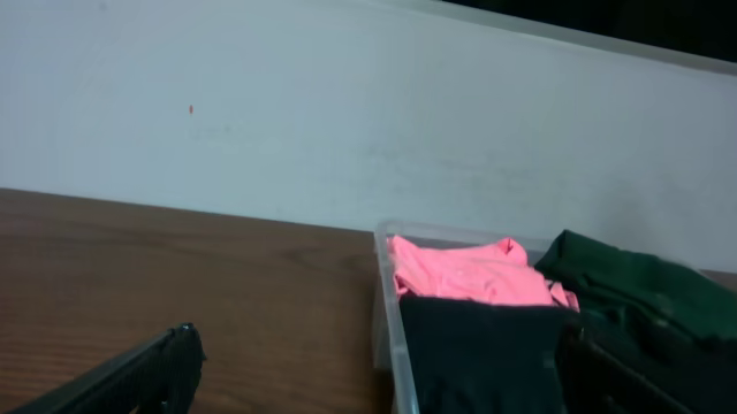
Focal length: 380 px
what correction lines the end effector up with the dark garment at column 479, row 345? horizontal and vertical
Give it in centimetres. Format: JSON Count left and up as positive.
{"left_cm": -8, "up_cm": -13}
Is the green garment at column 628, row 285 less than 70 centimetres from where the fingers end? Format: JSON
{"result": true}
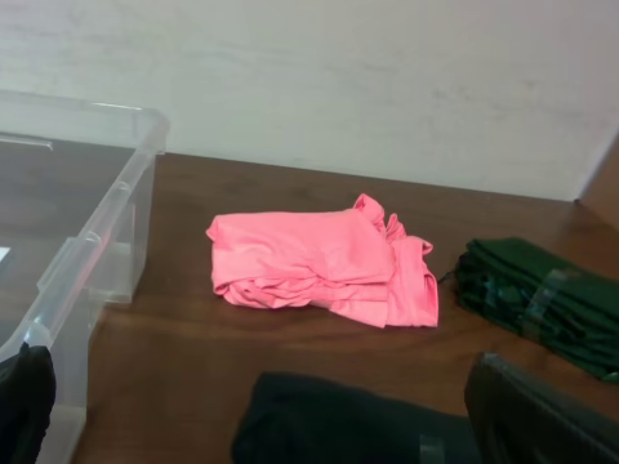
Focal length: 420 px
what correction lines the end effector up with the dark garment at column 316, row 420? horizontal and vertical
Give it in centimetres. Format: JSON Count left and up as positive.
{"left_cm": -3, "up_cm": -13}
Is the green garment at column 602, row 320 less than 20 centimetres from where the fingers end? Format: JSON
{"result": false}
